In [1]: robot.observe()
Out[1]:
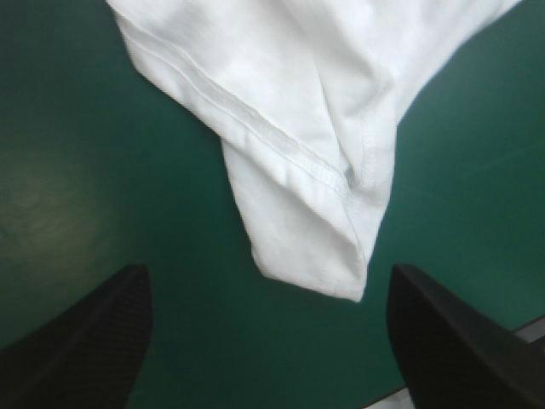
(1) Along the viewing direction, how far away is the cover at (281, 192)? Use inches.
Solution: ~7.4 in
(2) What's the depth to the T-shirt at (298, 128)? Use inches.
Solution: ~7.3 in
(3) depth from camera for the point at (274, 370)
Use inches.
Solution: ~8.5 in
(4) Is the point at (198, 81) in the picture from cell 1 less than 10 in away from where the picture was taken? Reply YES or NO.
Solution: YES
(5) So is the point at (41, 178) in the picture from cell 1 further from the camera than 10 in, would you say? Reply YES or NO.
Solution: NO
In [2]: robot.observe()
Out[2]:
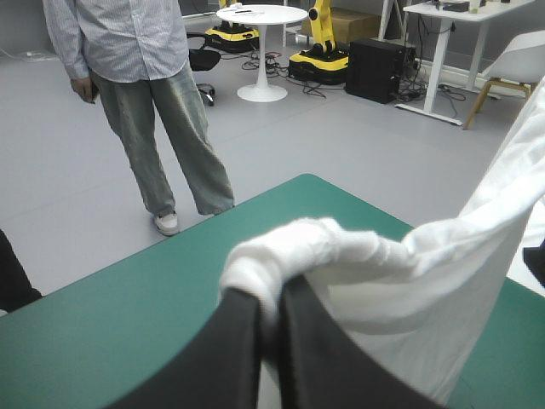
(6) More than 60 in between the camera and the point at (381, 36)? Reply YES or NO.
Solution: YES
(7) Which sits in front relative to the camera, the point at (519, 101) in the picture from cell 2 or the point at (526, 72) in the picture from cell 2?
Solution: the point at (526, 72) in the picture from cell 2
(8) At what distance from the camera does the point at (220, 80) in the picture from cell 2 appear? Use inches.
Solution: ~150.0 in
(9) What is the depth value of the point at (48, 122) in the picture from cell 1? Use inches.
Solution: ~7.0 in
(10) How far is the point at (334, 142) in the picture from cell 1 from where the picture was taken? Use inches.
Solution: ~7.5 in
